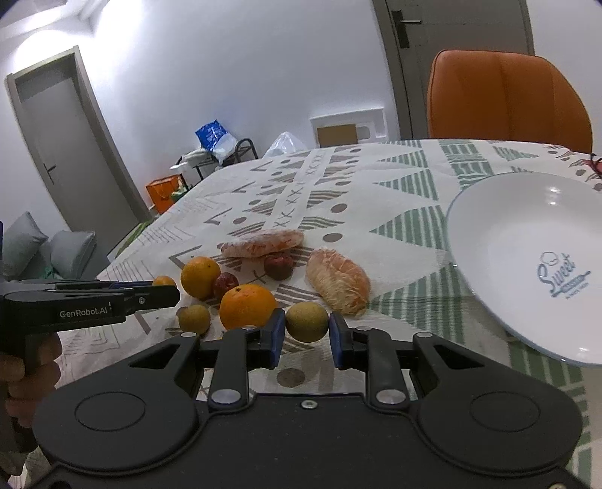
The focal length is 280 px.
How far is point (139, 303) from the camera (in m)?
0.17
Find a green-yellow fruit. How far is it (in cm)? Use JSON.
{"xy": [306, 318], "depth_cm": 12.9}
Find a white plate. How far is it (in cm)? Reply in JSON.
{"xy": [525, 235], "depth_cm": 19.0}
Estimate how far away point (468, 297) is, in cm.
17.1
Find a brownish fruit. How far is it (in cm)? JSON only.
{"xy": [226, 279], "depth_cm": 23.4}
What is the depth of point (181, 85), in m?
1.68
